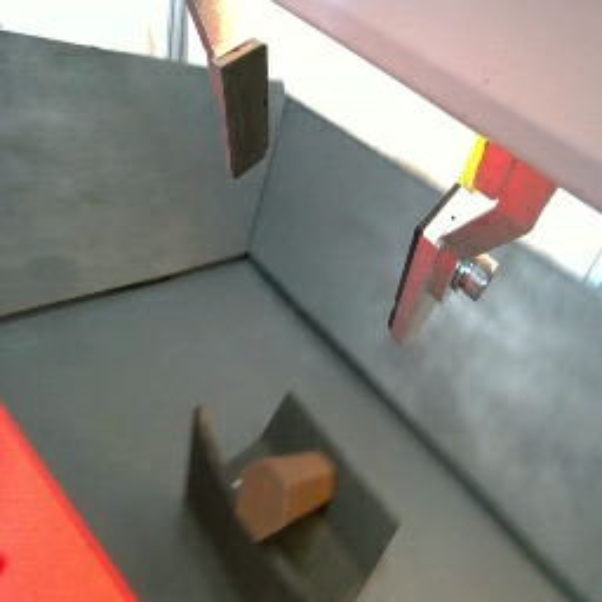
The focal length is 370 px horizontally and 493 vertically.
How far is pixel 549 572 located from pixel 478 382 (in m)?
0.134

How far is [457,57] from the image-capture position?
0.066 metres

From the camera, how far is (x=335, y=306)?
457 millimetres

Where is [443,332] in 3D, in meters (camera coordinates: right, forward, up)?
(0.165, 0.406, -0.024)

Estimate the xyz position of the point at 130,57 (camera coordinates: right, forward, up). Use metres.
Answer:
(-0.196, 0.438, 0.222)

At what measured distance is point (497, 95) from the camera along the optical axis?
63 mm

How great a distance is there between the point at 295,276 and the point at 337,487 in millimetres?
245

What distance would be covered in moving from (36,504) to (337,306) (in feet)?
1.090

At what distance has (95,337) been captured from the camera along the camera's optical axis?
1.171ft

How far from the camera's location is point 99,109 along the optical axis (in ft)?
1.338

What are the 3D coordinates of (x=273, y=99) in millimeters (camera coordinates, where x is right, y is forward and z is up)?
(-32, 584, 243)

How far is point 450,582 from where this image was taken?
29.0cm

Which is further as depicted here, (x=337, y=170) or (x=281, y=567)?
(x=337, y=170)

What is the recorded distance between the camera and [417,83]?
2.86 inches

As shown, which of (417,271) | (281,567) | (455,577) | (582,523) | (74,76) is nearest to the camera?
(417,271)

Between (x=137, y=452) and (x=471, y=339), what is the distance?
1.108ft

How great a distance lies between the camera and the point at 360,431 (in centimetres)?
37.3

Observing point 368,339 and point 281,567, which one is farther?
point 368,339

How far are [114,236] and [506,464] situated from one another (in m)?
0.441

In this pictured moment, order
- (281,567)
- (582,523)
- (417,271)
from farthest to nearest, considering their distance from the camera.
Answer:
1. (582,523)
2. (281,567)
3. (417,271)

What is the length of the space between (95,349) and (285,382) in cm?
18.7

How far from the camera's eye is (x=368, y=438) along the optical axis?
0.369m

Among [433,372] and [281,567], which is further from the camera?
[433,372]
